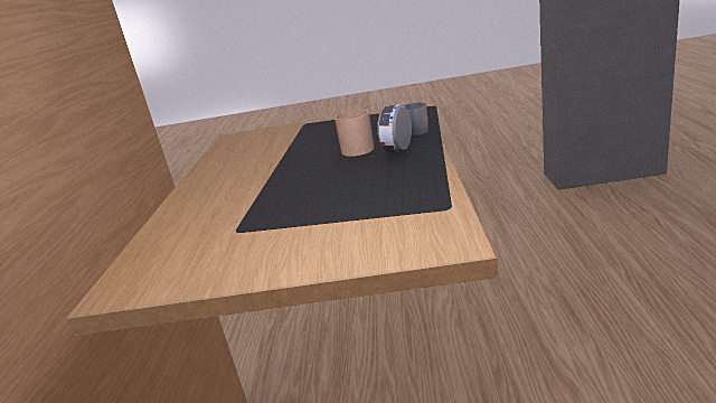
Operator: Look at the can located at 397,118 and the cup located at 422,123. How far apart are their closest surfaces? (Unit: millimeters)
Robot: 39
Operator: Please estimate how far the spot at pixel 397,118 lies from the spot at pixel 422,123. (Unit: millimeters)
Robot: 123
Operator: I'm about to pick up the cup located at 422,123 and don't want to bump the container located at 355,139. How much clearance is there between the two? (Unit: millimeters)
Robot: 75
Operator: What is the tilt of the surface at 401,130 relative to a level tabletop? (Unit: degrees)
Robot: 90
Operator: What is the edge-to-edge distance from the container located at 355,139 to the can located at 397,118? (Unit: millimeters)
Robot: 35
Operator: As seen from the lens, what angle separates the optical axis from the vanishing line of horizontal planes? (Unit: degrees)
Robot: 24
